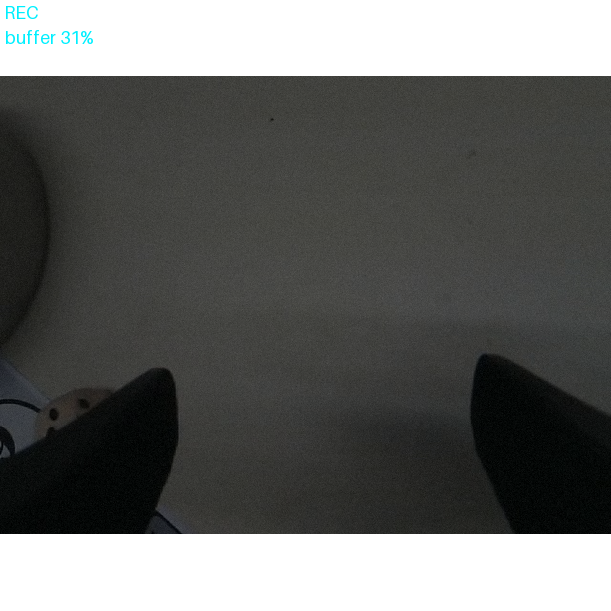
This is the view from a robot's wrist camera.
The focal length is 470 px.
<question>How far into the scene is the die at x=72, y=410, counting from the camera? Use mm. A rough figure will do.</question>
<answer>about 226 mm</answer>
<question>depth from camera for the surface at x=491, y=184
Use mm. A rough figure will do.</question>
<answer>about 191 mm</answer>
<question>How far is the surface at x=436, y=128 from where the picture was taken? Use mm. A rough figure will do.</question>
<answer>about 202 mm</answer>
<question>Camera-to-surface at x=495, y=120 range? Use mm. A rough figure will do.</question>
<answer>about 194 mm</answer>
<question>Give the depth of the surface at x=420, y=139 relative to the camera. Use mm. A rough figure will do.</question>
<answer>about 204 mm</answer>
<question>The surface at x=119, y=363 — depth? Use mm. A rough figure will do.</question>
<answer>about 242 mm</answer>
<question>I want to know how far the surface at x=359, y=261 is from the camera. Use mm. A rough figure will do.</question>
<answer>about 206 mm</answer>
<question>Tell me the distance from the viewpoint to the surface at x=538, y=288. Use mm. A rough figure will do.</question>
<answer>about 180 mm</answer>
